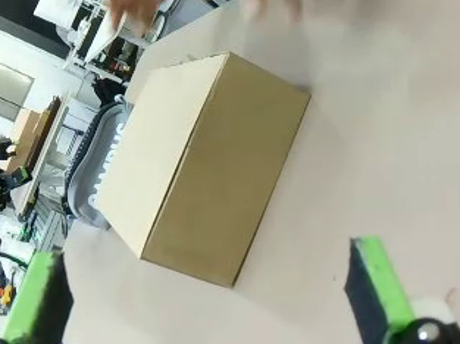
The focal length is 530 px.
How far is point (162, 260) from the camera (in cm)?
43.1
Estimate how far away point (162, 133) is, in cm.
50.1
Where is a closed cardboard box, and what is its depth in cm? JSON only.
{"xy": [205, 163], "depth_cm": 44.5}
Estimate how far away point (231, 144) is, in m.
0.44
